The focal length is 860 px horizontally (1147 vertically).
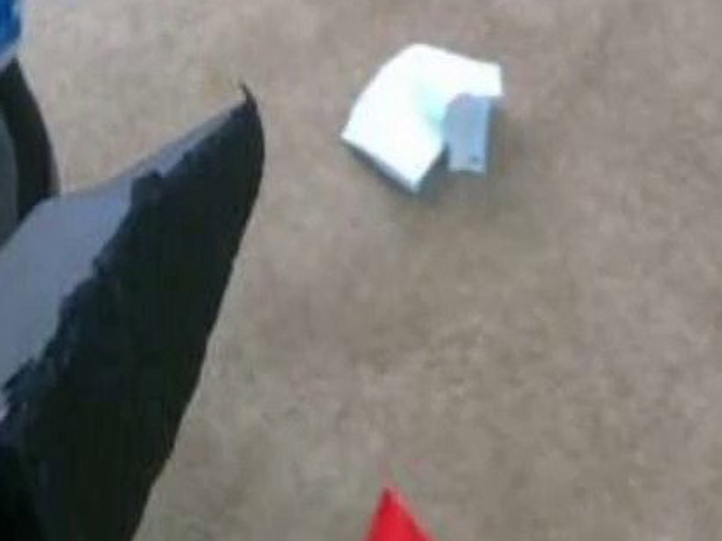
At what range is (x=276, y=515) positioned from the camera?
46.9 centimetres

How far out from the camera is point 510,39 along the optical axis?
0.688 m

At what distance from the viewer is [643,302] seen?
1.736ft

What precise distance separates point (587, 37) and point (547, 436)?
12.10 inches

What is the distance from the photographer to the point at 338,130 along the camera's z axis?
2.074ft

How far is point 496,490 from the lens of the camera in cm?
46.7

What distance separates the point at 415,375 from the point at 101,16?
1.213 feet

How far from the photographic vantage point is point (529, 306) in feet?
1.749

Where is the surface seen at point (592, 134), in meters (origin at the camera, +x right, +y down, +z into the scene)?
(0.173, -0.075, 0.618)

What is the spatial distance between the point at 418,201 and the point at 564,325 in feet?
0.409

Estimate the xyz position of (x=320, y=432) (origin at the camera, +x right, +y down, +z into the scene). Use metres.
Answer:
(-0.019, 0.066, 0.495)

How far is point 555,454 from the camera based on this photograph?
476mm

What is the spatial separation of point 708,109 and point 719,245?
11.5cm

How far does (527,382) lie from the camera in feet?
1.647

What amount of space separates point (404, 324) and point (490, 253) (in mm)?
71

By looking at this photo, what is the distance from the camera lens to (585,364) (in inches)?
19.96

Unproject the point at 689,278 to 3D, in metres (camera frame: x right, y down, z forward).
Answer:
(0.215, 0.006, 0.537)

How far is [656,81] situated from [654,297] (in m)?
0.180
